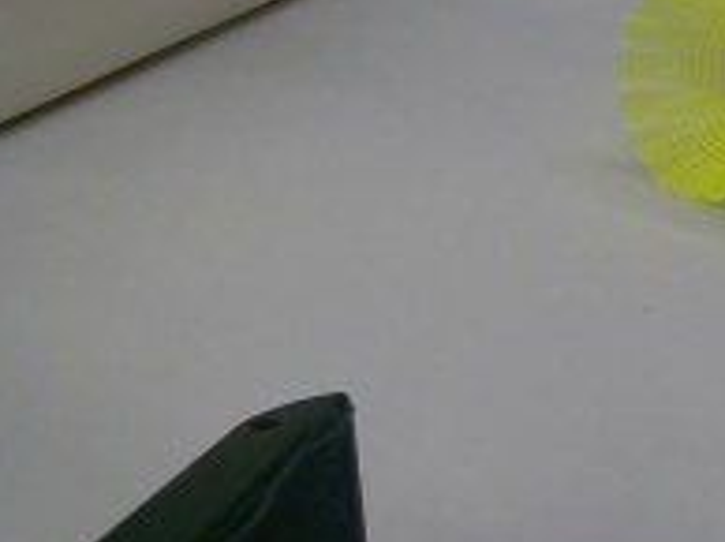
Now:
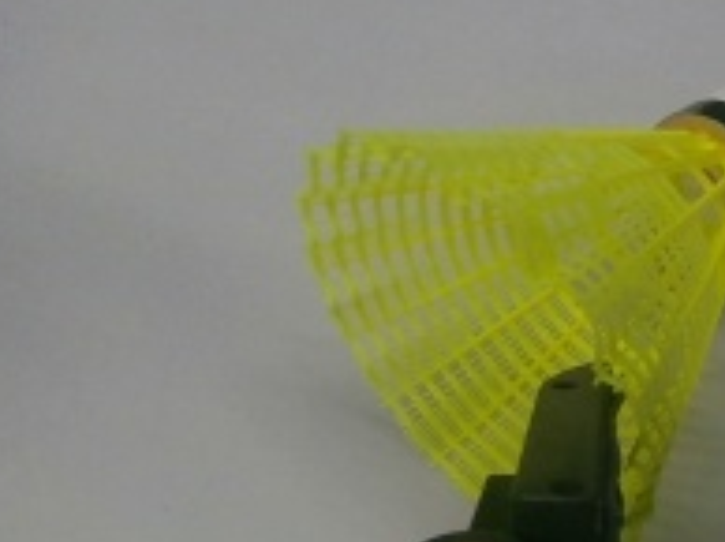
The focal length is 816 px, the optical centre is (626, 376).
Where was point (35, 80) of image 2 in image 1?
[434, 61]
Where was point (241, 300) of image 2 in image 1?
[551, 133]
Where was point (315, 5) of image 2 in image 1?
[591, 37]
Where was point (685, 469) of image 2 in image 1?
out of view
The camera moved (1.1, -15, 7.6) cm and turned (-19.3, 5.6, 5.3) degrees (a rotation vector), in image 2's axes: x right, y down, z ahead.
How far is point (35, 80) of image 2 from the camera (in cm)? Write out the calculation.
In image 1: (434, 61)
Lens distortion: small
Without the rotation = (434, 61) rotated by (19.3, -5.6, -5.3) degrees = (242, -307)
Disparity in y = -307 - 80 = -387 px
Pixels from centre = -307 - 376 = -683 px
Depth = (focal length * move down - pixels from centre * move ahead) / disparity = (816 * (-15) - (-683) * 7.6) / (-387) = (-12240 - (-5190.8)) / (-387) = -7049.2 / (-387) = 18.2 cm
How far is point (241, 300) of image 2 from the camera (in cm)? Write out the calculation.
In image 1: (551, 133)
Lens distortion: small
Without the rotation = (551, 133) rotated by (19.3, -5.6, -5.3) degrees = (406, -207)
Disparity in y = -207 - 300 = -507 px
Pixels from centre = -207 - 376 = -583 px
Depth = (focal length * move down - pixels from centre * move ahead) / disparity = (816 * (-15) - (-583) * 7.6) / (-507) = (-12240 - (-4430.8)) / (-507) = -7809.2 / (-507) = 15.4 cm
